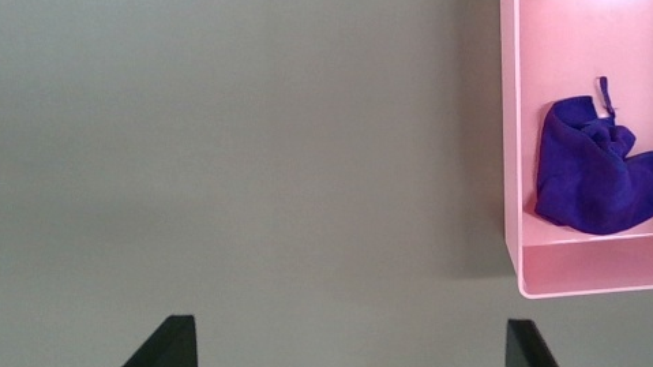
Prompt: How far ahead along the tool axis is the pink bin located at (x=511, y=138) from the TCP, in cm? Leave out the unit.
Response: 38.5

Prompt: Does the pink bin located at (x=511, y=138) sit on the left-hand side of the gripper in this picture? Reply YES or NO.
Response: NO

